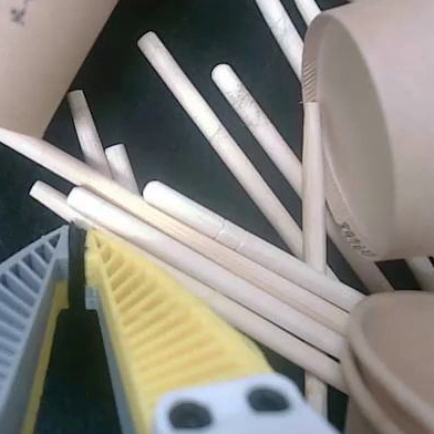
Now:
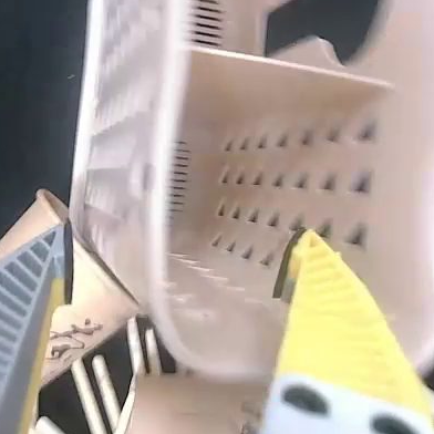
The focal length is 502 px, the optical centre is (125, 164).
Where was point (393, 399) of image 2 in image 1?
on the gripper
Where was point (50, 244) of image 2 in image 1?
moved
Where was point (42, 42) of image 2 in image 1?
out of view
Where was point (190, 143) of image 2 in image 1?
out of view
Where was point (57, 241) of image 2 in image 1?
moved
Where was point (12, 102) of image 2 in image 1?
out of view
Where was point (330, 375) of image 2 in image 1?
on the gripper
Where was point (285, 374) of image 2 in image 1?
on the gripper
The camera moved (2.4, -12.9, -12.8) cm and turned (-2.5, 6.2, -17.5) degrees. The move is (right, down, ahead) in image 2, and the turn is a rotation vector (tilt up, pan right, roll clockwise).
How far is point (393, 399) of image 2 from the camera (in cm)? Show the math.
Match in image 1: it moves with the camera, so can't triangulate
Depth by eye ≈ 7.7 cm
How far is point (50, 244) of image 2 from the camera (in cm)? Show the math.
Match in image 1: it moved, so can't triangulate
Depth by eye ≈ 12.2 cm
